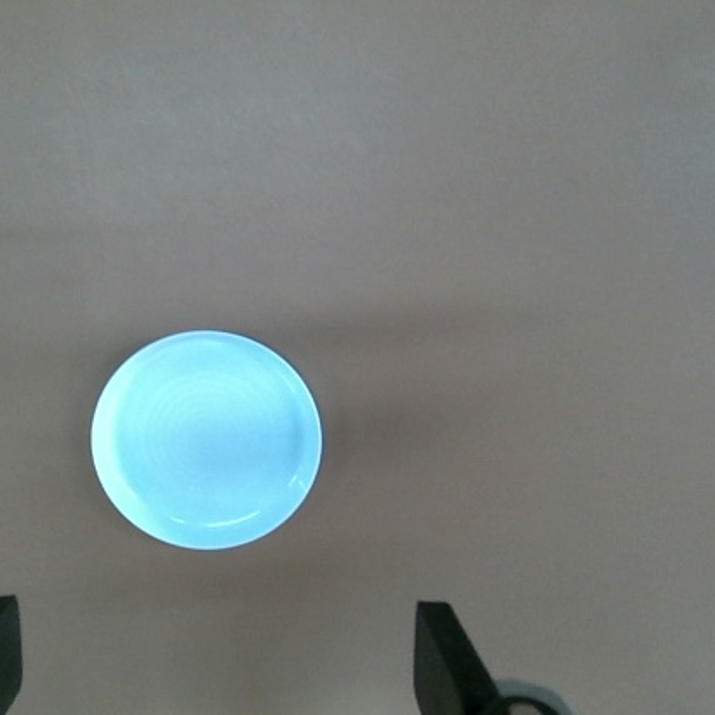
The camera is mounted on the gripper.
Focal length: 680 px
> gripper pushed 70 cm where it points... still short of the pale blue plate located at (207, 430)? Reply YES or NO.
NO
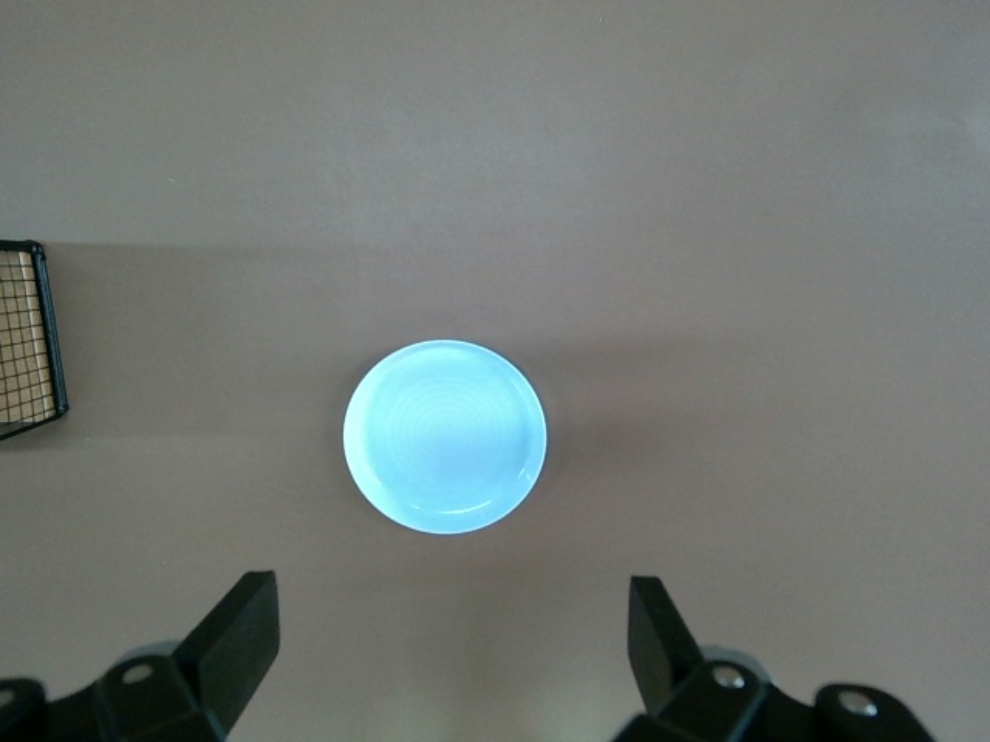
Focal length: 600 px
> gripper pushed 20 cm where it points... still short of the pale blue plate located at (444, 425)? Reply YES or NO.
YES
